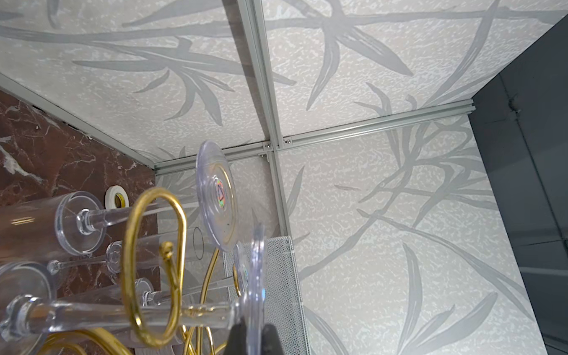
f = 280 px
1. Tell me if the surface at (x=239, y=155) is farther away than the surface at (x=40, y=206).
yes
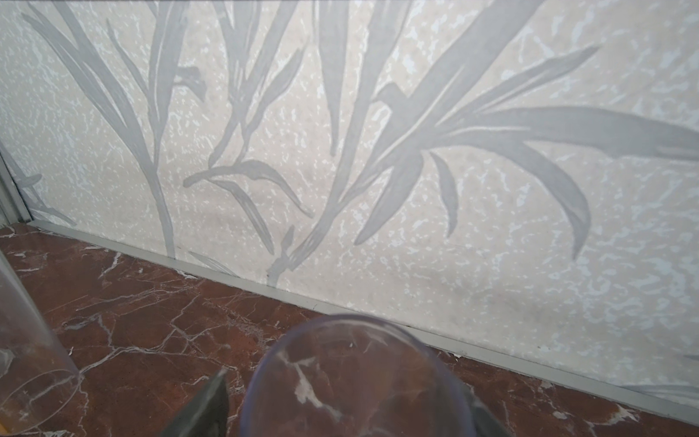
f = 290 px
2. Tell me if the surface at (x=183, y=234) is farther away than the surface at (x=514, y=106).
yes
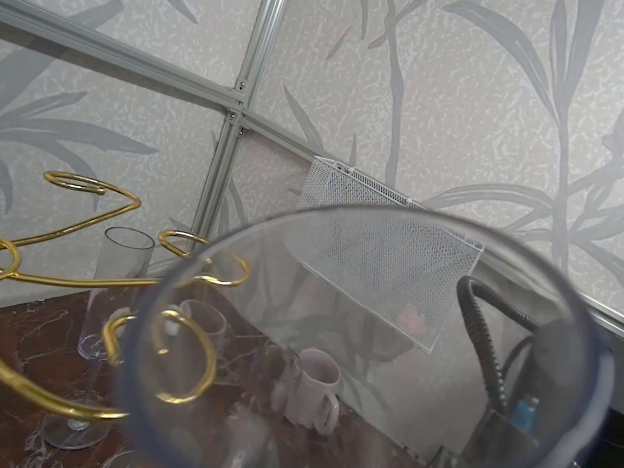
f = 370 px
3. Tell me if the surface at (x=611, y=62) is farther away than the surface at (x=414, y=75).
no
